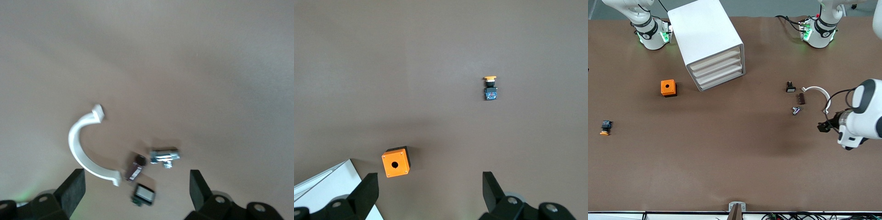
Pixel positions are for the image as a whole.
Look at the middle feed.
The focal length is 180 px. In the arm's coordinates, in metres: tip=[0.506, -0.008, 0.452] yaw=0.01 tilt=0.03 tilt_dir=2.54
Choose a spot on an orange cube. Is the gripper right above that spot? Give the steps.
Orange cube: pixel (396, 161)
Where the gripper would land: (440, 114)
Gap right in the picture ~ -0.143 m
Gap up in the picture ~ -0.144 m
Picture right, in the arm's axes = (cos(yaw), sin(yaw)) = (cos(0.01), sin(0.01)) = (1.000, 0.010)
Picture up, in the arm's axes = (-sin(yaw), cos(yaw)) = (-0.010, 1.000)
Move = gap right * picture right + gap up * picture up = -0.143 * (1.000, 0.010) + (-0.144) * (-0.010, 1.000) = (-0.142, -0.145) m
Goal = tip + move = (0.506, -0.008) + (-0.142, -0.145) = (0.364, -0.153) m
Length of the move = sqrt((-0.142)**2 + (-0.145)**2) = 0.203 m
Lined up (within 0.02 m)? 0.203 >= 0.02, so no
